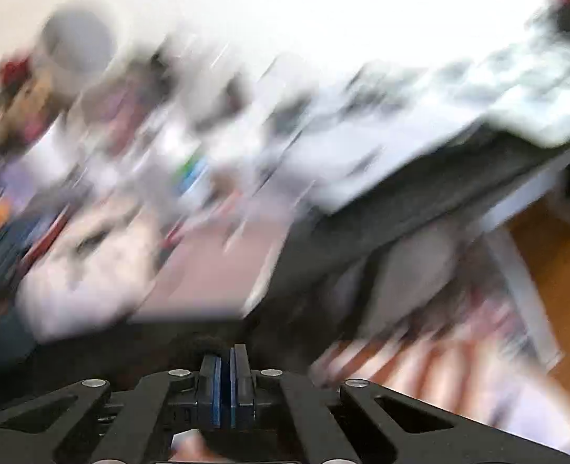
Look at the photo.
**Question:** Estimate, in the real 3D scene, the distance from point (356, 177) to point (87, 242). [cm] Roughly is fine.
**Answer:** 36

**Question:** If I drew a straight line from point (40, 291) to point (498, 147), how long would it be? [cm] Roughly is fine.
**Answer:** 70

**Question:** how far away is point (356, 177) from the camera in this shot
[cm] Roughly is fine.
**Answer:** 53

